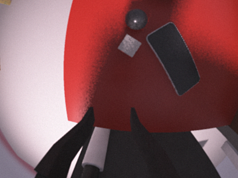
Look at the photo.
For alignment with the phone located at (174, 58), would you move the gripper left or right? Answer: right
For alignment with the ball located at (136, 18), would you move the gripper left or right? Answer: right
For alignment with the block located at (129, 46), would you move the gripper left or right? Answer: right
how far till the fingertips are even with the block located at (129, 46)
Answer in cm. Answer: 7.2
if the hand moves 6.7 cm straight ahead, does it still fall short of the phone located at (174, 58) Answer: yes
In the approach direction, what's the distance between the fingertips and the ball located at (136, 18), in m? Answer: 0.062
